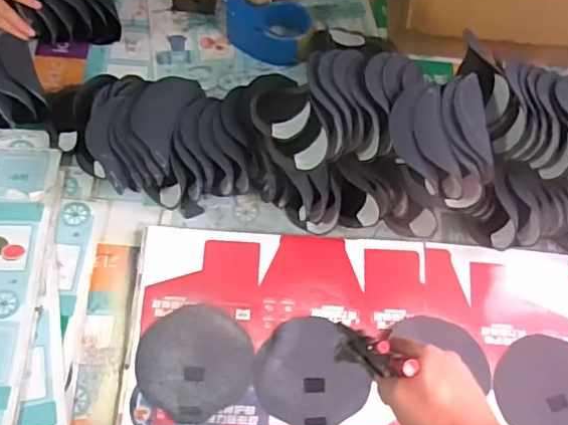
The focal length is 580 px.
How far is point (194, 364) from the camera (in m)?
0.747
